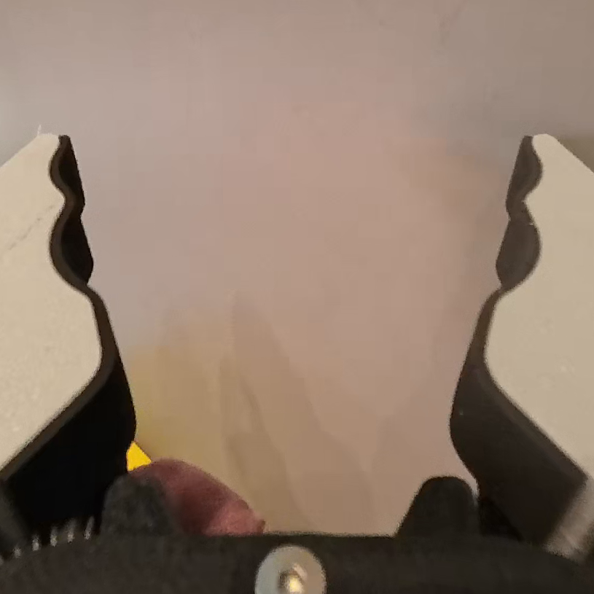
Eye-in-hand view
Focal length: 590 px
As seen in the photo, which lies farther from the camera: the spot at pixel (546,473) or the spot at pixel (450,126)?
the spot at pixel (450,126)
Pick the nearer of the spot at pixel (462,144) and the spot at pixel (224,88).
the spot at pixel (462,144)
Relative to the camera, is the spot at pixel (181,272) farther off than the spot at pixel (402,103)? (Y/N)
Y
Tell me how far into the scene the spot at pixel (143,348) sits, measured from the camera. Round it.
approximately 28 centimetres
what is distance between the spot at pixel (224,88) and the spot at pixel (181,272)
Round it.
approximately 8 centimetres
